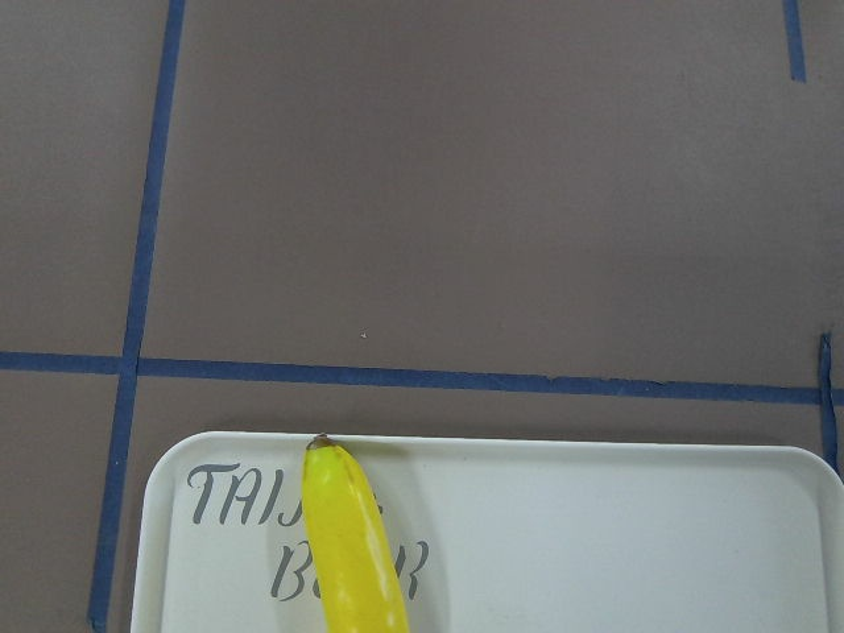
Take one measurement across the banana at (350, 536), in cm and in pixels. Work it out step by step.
Physical span ≈ 3.6 cm
Endpoints: (310, 547), (383, 528)
Apparent span = √((383 − 310)² + (547 − 528)²) = 75 px
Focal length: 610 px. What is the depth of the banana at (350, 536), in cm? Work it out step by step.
Distance from the camera = focal length × physical span ÷ apparent span = 610 × 3.6 ÷ 75 = 29.3 cm
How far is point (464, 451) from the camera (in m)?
0.34
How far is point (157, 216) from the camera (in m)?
0.35
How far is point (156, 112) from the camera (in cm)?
36.7
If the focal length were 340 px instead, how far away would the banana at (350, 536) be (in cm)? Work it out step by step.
Distance from the camera = focal length × physical span ÷ apparent span = 340 × 3.6 ÷ 75 = 16.3 cm
